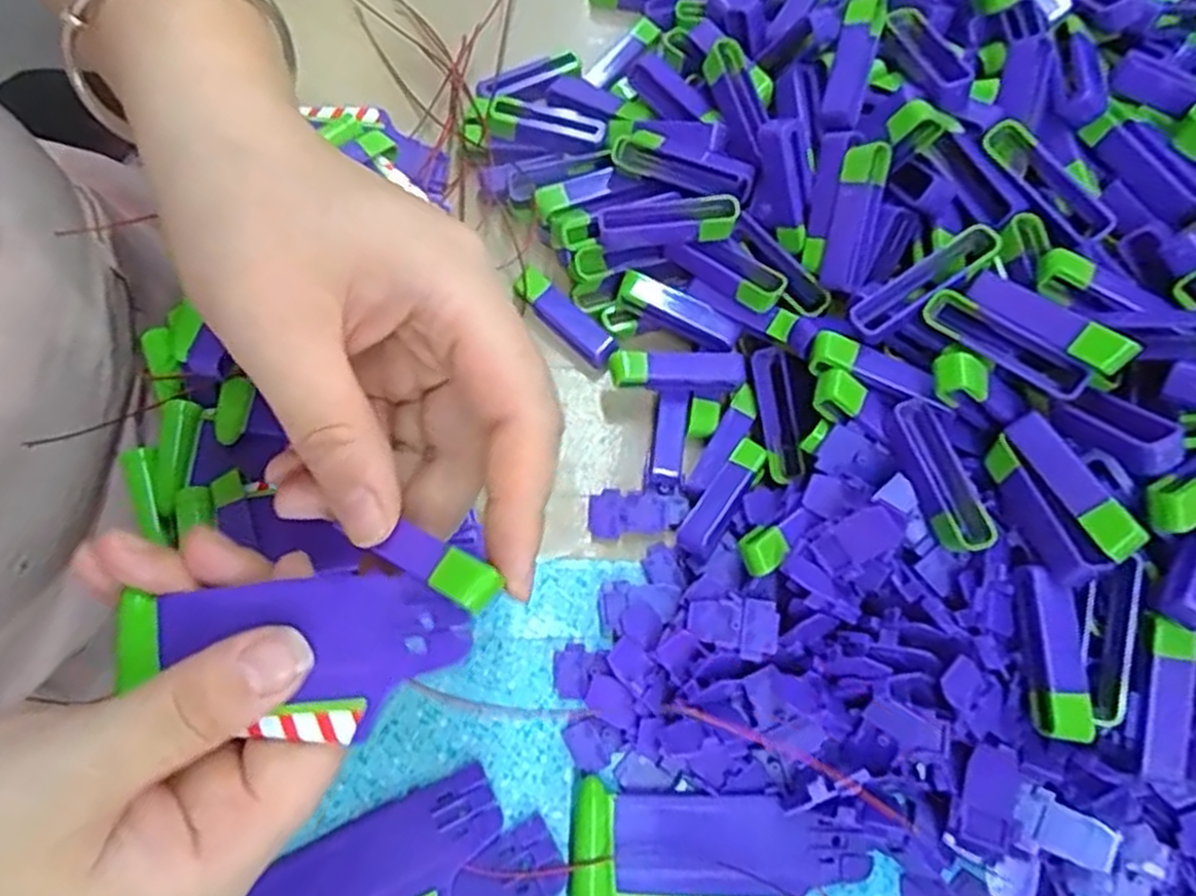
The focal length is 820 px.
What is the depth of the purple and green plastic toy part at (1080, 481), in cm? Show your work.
Endpoints: (1017, 420), (1134, 554)
Real size ≈ 4.9 cm
Apparent size = √((1134 - 1017)² + (554 - 420)²) = 178 px
Distance = focal length · real size / apparent size = 820 · 4.9 / 178 = 22.6 cm
